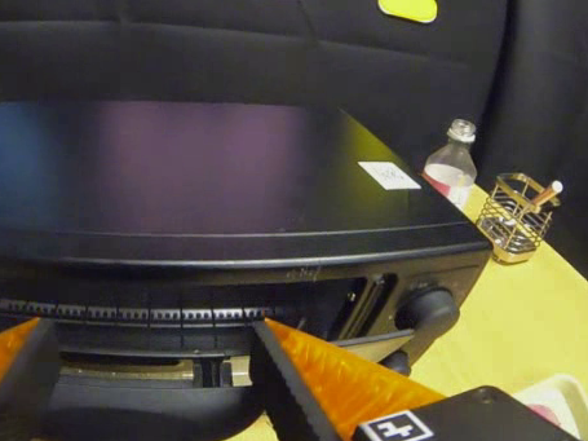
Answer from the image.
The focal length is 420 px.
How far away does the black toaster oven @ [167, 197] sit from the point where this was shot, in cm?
21.3 centimetres.
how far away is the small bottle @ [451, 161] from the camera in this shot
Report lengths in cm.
44.9 centimetres.
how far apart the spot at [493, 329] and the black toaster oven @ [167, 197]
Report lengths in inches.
15.8 inches.
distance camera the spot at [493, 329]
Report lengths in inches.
16.9 inches.
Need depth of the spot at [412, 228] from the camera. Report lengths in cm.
22.6 centimetres.
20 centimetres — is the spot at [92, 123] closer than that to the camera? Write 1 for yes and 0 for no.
0
